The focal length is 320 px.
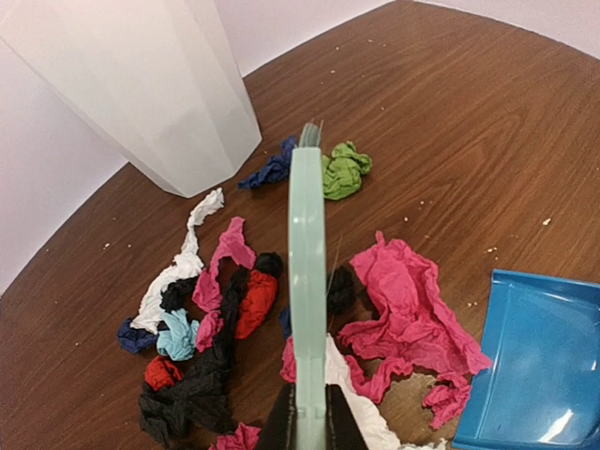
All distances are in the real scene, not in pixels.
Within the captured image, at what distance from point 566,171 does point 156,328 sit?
0.415m

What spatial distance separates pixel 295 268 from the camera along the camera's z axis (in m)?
0.083

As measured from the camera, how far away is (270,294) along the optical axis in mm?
246

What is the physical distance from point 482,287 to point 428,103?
23.1 centimetres

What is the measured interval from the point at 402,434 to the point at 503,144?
0.276 m

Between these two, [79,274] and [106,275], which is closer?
[106,275]

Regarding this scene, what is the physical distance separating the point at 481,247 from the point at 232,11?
0.539m

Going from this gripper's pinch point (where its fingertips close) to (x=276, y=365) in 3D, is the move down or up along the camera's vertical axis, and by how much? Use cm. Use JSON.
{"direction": "down", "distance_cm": 4.5}

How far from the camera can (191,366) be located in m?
0.231

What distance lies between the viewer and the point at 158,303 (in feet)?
0.904

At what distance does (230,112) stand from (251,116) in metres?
0.045

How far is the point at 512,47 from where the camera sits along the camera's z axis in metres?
0.356

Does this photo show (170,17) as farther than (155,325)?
No

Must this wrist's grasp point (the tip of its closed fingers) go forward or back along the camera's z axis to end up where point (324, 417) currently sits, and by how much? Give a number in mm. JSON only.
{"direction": "back", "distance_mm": 17}

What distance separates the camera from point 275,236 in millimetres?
292

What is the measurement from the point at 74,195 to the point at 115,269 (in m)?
0.266

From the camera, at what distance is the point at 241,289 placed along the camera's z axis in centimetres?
25.8

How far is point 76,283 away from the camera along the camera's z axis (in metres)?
0.360

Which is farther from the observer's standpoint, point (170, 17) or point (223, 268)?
point (223, 268)

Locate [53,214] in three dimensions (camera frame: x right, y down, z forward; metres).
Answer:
(-0.487, -0.039, 0.470)

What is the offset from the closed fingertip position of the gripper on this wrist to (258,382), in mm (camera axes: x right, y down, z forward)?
(-39, 60, 127)

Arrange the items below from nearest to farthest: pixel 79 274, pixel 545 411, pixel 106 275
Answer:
pixel 545 411, pixel 106 275, pixel 79 274

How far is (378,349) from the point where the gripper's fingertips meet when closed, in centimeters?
11.8

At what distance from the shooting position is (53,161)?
425 millimetres

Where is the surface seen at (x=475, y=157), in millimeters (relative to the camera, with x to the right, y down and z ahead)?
(162, -75, 271)

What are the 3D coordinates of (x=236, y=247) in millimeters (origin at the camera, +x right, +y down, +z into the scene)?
(-66, 12, 289)

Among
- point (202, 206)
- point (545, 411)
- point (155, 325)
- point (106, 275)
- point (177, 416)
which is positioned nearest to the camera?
point (545, 411)
